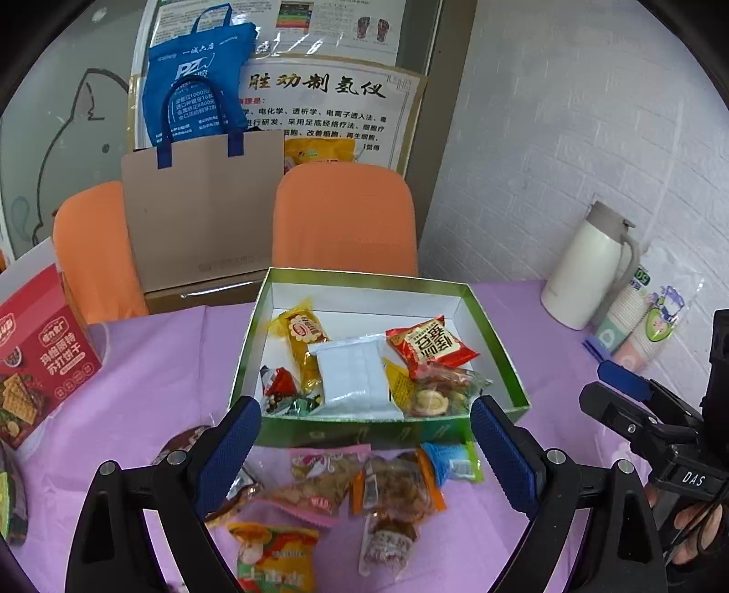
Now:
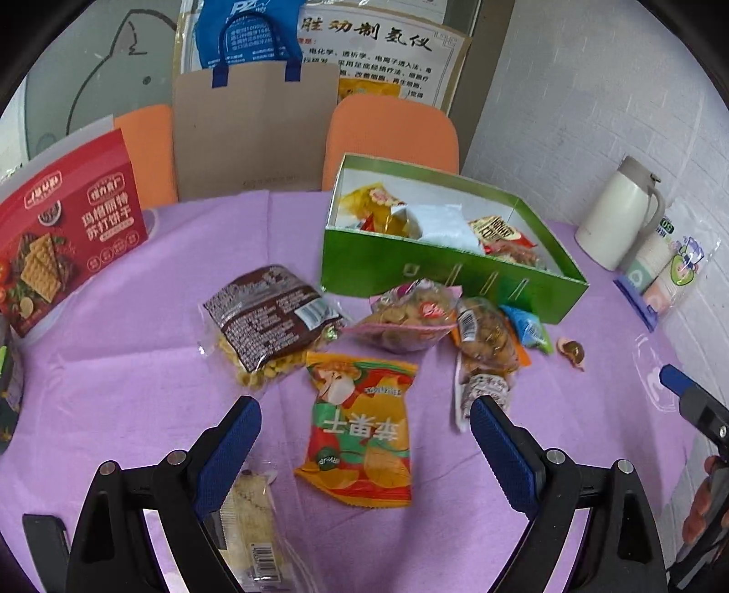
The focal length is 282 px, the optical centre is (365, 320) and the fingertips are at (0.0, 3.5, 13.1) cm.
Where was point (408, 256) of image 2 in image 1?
[310, 427]
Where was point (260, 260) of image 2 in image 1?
[192, 408]
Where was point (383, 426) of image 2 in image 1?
[291, 576]
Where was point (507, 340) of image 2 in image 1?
[418, 492]
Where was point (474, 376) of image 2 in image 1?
[378, 531]
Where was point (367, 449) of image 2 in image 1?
[281, 589]
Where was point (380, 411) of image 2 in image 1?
[286, 567]
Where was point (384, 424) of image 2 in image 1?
[291, 575]
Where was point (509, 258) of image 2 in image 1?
[434, 393]
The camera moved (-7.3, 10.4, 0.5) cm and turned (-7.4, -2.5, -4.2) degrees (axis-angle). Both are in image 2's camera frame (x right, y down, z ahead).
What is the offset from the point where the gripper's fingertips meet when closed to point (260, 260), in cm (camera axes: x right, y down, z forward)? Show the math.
In image 1: (192, 408)
Lens distortion: too large to triangulate
Depth by eye ≈ 26.2 cm
Right of the camera ≈ -10.5 cm
Down from the camera ≈ -5.9 cm
From the fingertips = (right, down, depth) - fingertips = (-10.5, -5.9, 26.2) - (0.0, 3.5, 13.1) = (-10.5, -9.4, 13.1) cm
Would the fingertips close on that exact spot? no
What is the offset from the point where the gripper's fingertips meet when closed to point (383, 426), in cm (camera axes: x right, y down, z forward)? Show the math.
In image 1: (291, 576)
Lens distortion: too large to triangulate
Depth by eye ≈ 15.9 cm
Right of the camera ≈ 1.0 cm
Down from the camera ≈ 6.3 cm
From the fingertips = (right, down, depth) - fingertips = (1.0, 6.3, 15.9) - (0.0, 3.5, 13.1) = (1.0, 2.8, 2.8) cm
Would the fingertips close on that exact spot? no
